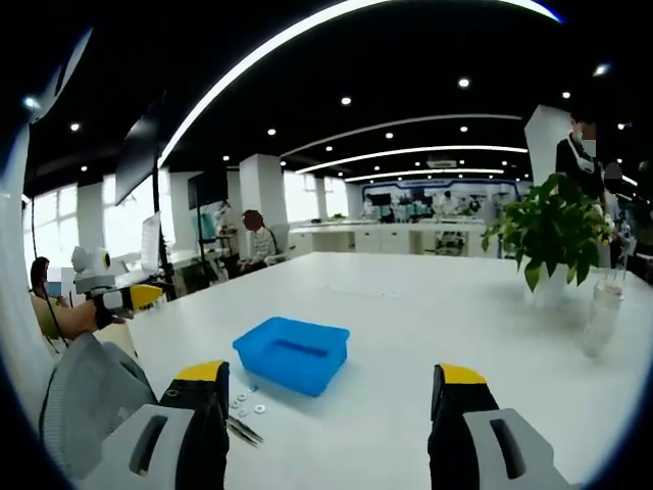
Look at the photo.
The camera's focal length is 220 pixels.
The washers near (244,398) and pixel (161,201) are 453.3 centimetres apart.
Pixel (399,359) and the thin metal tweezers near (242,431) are 26.7 centimetres apart.
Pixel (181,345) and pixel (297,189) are 532.8 centimetres apart.
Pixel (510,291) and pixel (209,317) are 89.5 centimetres apart.
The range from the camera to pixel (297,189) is 527.6 centimetres.
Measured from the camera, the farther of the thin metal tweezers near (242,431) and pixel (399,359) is pixel (399,359).
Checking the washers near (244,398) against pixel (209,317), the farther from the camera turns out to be pixel (209,317).
